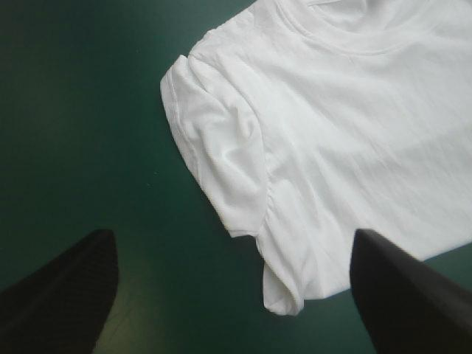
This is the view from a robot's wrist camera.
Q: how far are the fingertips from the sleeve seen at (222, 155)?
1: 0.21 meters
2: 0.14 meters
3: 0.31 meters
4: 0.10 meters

1: 0.21 meters

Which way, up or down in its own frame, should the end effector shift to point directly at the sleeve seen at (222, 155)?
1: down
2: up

1: down

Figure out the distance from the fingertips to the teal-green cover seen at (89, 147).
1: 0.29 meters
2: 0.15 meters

1: 0.29 meters

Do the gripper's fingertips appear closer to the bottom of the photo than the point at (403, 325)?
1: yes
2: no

2: no

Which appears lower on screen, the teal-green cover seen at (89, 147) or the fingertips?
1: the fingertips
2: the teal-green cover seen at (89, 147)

1: the fingertips

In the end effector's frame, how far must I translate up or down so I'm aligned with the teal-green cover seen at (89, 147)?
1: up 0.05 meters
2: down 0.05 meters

2: down 0.05 meters

